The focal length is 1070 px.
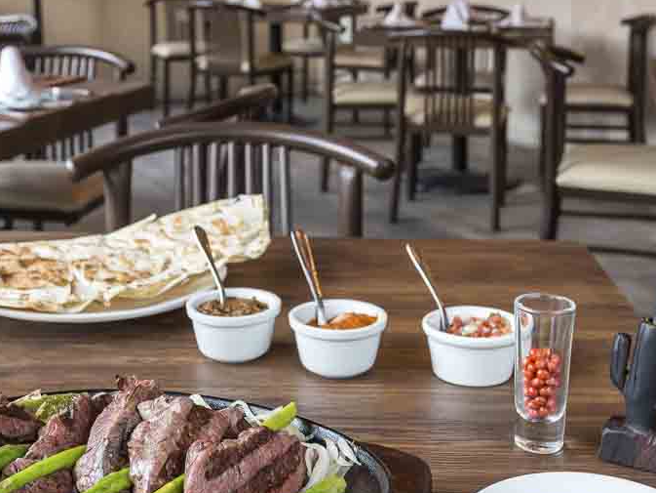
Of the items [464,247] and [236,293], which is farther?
[464,247]

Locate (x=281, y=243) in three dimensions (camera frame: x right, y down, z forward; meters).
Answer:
(-0.07, 0.00, 1.54)

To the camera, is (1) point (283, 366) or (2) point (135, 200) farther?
(2) point (135, 200)

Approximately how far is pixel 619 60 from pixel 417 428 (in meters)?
5.73

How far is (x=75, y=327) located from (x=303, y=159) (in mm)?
5086

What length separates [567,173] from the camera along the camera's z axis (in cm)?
347

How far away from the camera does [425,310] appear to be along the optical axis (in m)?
1.28

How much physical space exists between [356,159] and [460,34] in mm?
2847

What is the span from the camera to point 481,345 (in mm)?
1039

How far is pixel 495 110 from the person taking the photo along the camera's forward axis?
4614mm

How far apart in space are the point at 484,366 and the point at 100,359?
39 centimetres

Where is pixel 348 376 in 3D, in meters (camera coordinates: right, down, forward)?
(0.02, 0.13, 1.07)

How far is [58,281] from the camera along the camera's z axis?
1207 mm

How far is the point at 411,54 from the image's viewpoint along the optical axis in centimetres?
508

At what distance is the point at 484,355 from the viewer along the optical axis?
1.05 metres

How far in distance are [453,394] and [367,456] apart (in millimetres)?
280

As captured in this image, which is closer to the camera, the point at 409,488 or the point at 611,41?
the point at 409,488

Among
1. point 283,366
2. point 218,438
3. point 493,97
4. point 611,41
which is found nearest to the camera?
point 218,438

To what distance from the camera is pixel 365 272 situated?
1407 millimetres

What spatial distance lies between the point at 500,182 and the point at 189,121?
2861 mm

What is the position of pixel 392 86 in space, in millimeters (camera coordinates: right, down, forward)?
(327, -815, 5489)

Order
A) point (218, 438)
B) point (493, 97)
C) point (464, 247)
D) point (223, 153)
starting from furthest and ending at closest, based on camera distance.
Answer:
point (493, 97) → point (223, 153) → point (464, 247) → point (218, 438)

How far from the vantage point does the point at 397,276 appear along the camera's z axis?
55.0 inches
